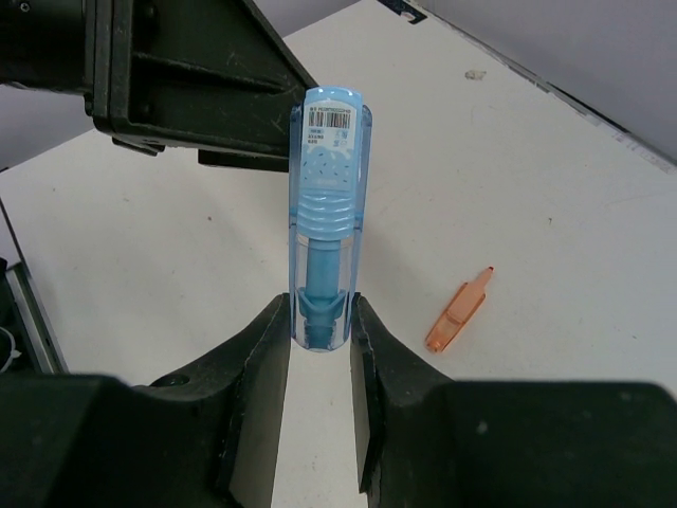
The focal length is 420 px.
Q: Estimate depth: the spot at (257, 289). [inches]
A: approx. 18.1in
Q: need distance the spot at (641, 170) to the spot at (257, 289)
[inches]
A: approx. 19.5in
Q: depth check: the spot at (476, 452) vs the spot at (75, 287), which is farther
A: the spot at (75, 287)
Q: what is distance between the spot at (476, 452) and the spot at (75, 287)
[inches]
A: approx. 21.3in
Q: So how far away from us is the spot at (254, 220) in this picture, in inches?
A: approx. 19.9in
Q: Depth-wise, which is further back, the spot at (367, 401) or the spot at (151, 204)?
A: the spot at (151, 204)
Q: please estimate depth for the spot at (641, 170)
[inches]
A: approx. 20.2in
